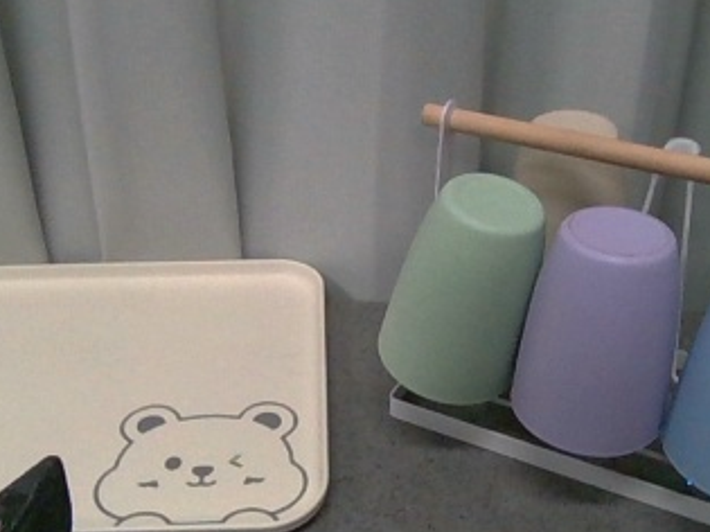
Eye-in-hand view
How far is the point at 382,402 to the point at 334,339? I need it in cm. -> 7.8 centimetres
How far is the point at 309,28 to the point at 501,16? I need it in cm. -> 13.2 centimetres
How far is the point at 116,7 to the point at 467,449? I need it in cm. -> 34.8 centimetres
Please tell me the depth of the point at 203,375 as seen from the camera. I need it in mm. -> 582 millimetres
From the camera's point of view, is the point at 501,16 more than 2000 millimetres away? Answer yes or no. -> No
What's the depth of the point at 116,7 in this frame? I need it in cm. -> 56.4 centimetres
